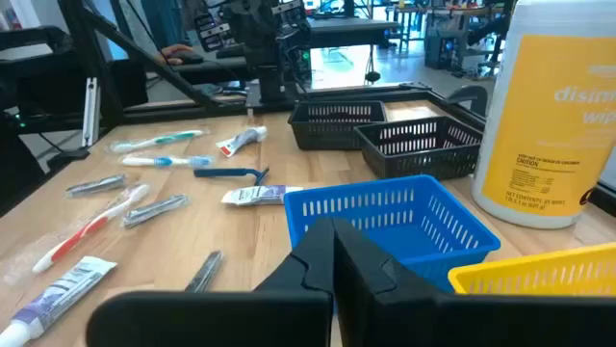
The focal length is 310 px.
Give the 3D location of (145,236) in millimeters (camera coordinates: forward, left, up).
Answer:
(348, 179, -69)

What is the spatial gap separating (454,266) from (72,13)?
75.3cm

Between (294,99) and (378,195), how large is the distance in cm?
45.6

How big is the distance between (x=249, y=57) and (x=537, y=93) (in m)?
0.535

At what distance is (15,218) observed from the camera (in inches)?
15.61

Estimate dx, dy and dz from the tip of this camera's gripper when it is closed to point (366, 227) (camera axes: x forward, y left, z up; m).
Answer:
(0.214, -0.052, -0.036)

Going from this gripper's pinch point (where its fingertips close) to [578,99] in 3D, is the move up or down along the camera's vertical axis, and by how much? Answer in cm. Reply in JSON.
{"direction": "up", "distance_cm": 8.1}

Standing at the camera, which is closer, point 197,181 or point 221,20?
point 197,181

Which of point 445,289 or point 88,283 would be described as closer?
point 445,289

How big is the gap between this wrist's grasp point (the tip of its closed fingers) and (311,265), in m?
0.041

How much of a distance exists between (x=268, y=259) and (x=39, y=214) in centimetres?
32.2

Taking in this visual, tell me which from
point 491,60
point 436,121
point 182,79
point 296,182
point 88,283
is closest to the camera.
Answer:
point 88,283

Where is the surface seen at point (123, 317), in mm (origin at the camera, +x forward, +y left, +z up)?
(34, 20, -15)

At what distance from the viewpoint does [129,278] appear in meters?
0.295

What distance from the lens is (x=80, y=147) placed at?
0.576 metres

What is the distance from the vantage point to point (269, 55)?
0.653 meters

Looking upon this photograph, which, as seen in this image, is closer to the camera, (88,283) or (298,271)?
(298,271)

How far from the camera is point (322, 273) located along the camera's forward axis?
0.217 feet

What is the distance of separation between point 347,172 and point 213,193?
0.625 feet

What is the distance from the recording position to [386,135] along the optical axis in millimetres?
478

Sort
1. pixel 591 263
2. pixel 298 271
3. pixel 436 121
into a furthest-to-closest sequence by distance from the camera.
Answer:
pixel 436 121, pixel 591 263, pixel 298 271

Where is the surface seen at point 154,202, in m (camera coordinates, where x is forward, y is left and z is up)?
(0.410, 0.199, -0.036)

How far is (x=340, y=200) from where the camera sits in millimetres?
311

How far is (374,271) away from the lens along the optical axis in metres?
0.067

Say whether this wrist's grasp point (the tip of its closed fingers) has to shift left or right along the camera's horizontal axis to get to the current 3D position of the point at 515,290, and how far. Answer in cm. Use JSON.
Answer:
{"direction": "right", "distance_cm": 13.6}

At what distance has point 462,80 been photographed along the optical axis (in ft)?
12.464

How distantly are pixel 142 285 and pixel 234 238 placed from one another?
0.314 feet
